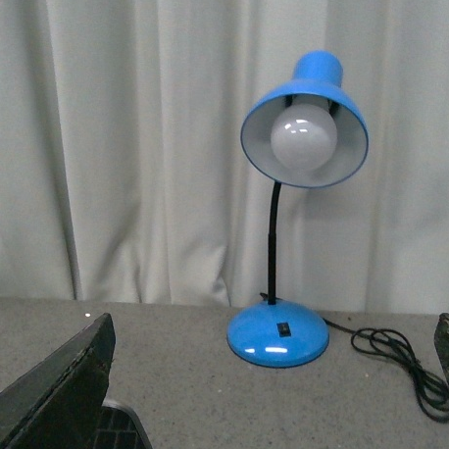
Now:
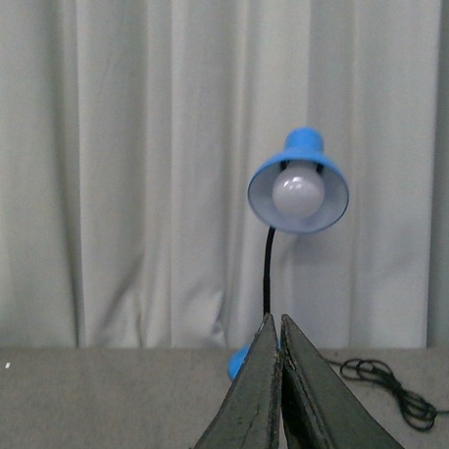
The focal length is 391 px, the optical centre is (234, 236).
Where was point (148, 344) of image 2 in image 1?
[147, 300]
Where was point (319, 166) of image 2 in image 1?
[333, 103]
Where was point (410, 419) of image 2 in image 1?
[426, 405]
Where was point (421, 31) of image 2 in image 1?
out of view
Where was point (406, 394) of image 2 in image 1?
[423, 374]
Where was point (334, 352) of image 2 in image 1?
[347, 316]
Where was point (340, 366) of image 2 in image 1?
[352, 334]
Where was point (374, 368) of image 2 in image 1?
[390, 339]
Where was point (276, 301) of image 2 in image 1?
[284, 259]
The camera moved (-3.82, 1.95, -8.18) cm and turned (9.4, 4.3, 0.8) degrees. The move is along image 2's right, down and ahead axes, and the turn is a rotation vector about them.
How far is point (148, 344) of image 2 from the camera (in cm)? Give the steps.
Same point in image 1: (147, 300)
Lens distortion: small
With the camera's turn undone = (147, 300) rotated by (-9.4, -4.3, -0.8) degrees = (113, 372)
Parallax in x = 113 - 148 = -35 px
Pixels from centre = 113 - 234 = -121 px
Depth = (focal length * move right - pixels from centre * move ahead) / parallax = (391 * (-3.82) - (-121) * (-8.18)) / (-35) = (-1493.62 - 989.78) / (-35) = -2483.4 / (-35) = 71.0 cm
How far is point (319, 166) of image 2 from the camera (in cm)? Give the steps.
Same point in image 1: (333, 103)
Lens distortion: small
With the camera's turn undone = (333, 103) rotated by (-9.4, -4.3, -0.8) degrees = (298, 172)
Parallax in x = 298 - 319 = -21 px
Pixels from centre = 298 - 234 = 64 px
Depth = (focal length * move right - pixels from centre * move ahead) / parallax = (391 * (-3.82) - 64 * (-8.18)) / (-21) = (-1493.62 - (-523.52)) / (-21) = -970.1 / (-21) = 46.2 cm
